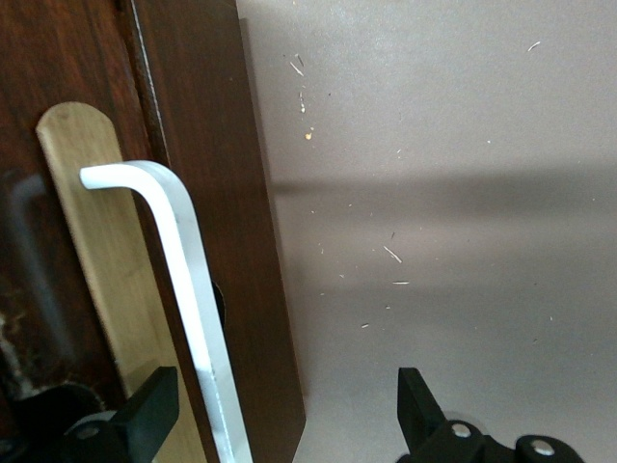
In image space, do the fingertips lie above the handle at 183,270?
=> No.
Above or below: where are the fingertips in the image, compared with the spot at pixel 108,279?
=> The fingertips appear below the spot at pixel 108,279 in the image.
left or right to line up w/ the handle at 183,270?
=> Going by the photo, left.
